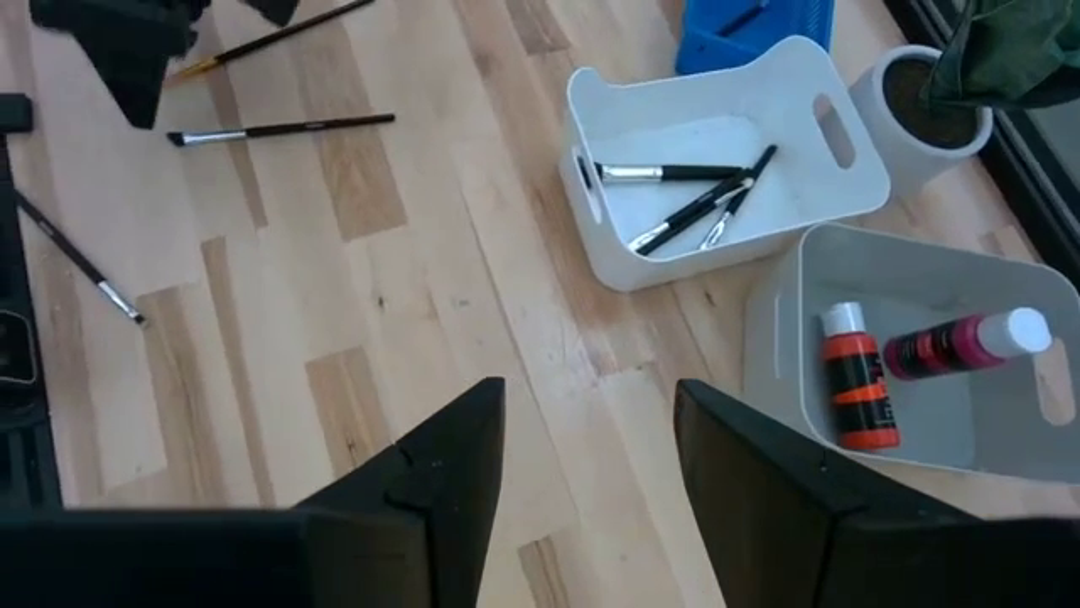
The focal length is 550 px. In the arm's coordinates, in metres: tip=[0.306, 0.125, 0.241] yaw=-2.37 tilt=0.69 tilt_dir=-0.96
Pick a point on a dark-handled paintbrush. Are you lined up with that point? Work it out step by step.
Dark-handled paintbrush: at (181, 137)
Spot straight below the gripper: (507, 463)
Offset right in the image: about -0.232 m
Offset up in the image: about 0.215 m
Image right, in the arm's axes = (cos(yaw), sin(yaw)) = (cos(-2.37), sin(-2.37)) = (-0.717, -0.697)
Image up, in the arm's axes = (-sin(yaw), cos(yaw)) = (0.697, -0.717)
Move = offset right * image right + offset up * image up = -0.232 * (-0.717, -0.697) + 0.215 * (0.697, -0.717) = (0.316, 0.008) m
New position = tip + move = (0.306, 0.125) + (0.316, 0.008) = (0.622, 0.133) m
Length of the move = sqrt(0.316^2 + 0.008^2) = 0.316 m
Lined up (within 0.02 m)? 0.316 >= 0.02, so no
